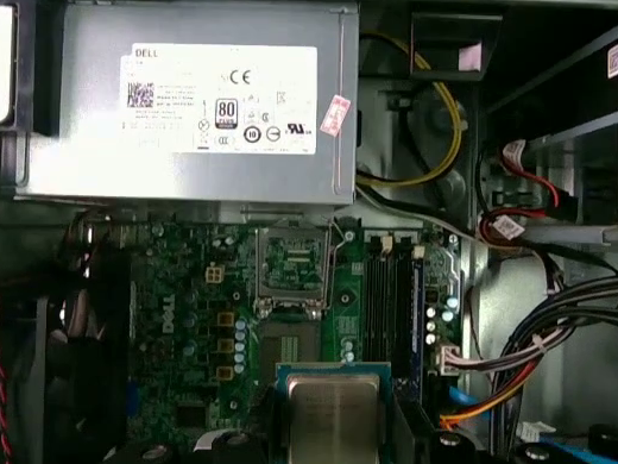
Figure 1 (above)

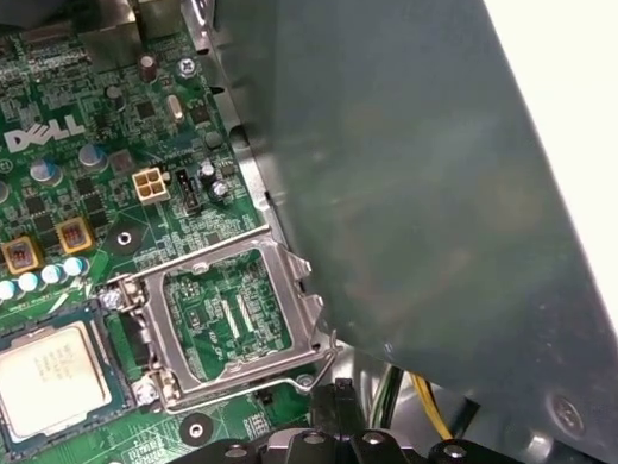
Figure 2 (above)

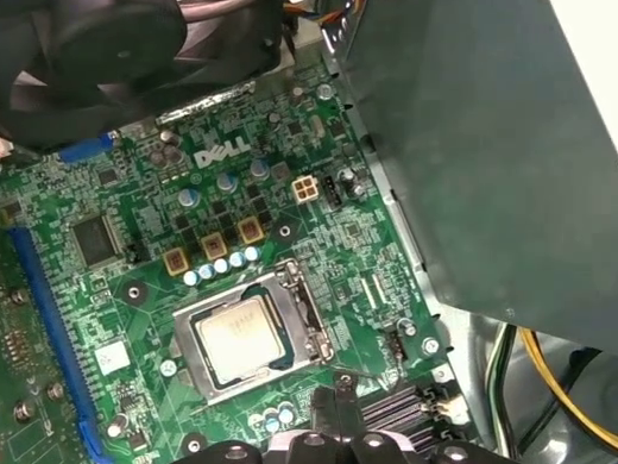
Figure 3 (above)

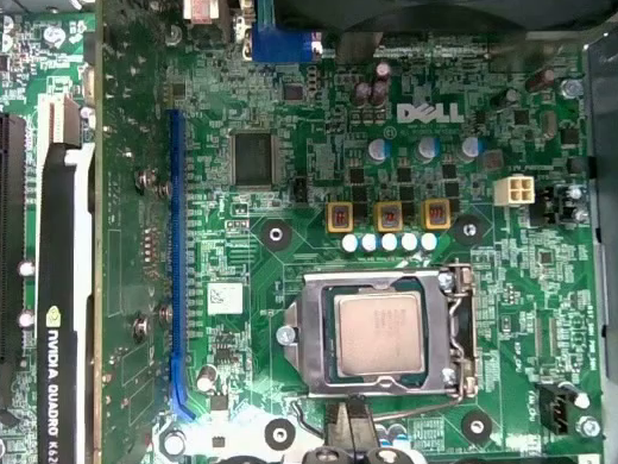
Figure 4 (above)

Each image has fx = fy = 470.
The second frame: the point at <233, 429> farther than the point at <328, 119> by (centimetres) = 7.0
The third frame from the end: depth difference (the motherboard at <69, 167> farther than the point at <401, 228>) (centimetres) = 8.0
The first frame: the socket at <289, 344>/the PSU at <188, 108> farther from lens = socket
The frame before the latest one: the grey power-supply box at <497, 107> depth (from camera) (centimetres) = 12.1
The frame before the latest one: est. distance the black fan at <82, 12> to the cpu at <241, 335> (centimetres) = 14.5
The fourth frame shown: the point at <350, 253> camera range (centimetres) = 18.1
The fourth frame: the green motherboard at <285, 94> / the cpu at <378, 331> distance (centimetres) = 9.7
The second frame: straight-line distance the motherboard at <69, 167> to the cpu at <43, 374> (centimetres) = 7.3
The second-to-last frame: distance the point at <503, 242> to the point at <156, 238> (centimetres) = 15.1
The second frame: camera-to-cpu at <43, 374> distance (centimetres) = 15.7
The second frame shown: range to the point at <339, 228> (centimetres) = 12.7
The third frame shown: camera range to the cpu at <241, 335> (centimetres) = 21.3
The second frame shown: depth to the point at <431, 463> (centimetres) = 10.2
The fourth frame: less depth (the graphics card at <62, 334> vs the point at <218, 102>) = graphics card at <62, 334>
